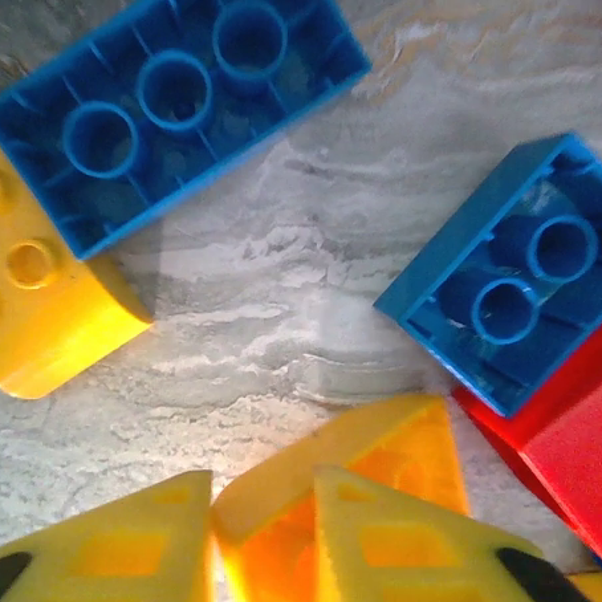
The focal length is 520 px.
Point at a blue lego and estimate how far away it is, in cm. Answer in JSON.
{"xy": [158, 102], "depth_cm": 9.9}
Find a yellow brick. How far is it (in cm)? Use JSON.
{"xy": [28, 314], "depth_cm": 10.1}
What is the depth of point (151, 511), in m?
0.07
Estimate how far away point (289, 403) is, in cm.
12.6
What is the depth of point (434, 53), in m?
0.11
